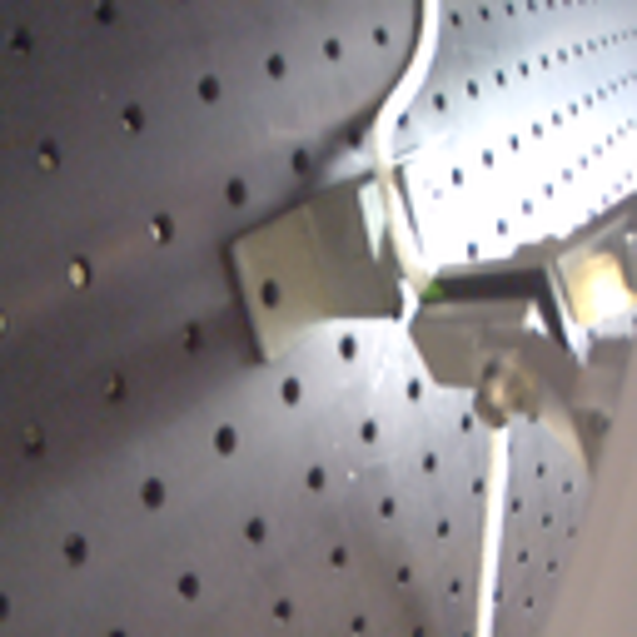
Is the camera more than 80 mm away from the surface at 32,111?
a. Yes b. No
a. Yes
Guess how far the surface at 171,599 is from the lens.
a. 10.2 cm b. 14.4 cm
b. 14.4 cm
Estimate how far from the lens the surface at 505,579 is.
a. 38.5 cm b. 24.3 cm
b. 24.3 cm
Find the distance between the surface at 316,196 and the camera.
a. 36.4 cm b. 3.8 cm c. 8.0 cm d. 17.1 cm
d. 17.1 cm
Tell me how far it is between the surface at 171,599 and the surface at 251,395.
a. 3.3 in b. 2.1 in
b. 2.1 in
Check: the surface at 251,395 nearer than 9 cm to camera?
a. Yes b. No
b. No
